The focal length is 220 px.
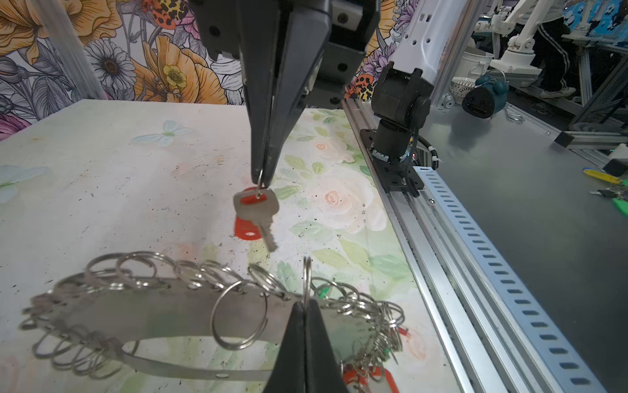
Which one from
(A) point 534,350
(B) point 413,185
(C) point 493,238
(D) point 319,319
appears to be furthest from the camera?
(B) point 413,185

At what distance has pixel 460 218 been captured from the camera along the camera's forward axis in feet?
1.110

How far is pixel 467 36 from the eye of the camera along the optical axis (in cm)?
58.7

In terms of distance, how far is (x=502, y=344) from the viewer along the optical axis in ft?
0.715

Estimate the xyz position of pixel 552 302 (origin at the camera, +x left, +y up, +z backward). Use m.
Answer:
(-0.279, -0.120, -0.249)

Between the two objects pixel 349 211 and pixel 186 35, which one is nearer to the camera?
pixel 349 211

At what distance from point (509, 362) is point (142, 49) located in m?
0.895

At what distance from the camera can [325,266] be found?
26.6 cm

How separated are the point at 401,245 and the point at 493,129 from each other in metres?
0.509

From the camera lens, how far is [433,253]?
0.959 ft

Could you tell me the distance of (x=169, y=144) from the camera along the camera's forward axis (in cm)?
44.7

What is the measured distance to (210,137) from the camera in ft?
1.558

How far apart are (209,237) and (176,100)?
0.572 m

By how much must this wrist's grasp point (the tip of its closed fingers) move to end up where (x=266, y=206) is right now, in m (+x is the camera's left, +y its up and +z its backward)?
(0.022, 0.041, -0.032)

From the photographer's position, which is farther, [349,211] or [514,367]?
[349,211]

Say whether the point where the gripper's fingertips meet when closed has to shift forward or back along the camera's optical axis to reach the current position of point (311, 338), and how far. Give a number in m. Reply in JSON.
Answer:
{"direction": "back", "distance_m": 0.021}

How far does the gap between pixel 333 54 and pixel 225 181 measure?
288 millimetres

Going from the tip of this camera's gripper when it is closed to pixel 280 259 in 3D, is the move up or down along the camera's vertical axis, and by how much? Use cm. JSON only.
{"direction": "down", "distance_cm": 2.9}

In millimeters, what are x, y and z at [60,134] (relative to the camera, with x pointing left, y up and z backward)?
(506, 104, -454)

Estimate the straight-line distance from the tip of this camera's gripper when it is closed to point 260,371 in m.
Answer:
0.140

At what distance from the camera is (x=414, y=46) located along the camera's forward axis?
32.9cm

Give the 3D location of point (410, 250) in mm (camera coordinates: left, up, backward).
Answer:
(-139, -76, -294)

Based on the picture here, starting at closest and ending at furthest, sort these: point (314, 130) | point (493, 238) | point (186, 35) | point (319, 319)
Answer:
1. point (319, 319)
2. point (493, 238)
3. point (314, 130)
4. point (186, 35)

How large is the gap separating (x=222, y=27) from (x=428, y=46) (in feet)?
1.055

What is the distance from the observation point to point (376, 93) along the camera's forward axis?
14.49 inches

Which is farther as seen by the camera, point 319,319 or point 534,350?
point 534,350

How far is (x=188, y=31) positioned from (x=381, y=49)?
52.0 centimetres
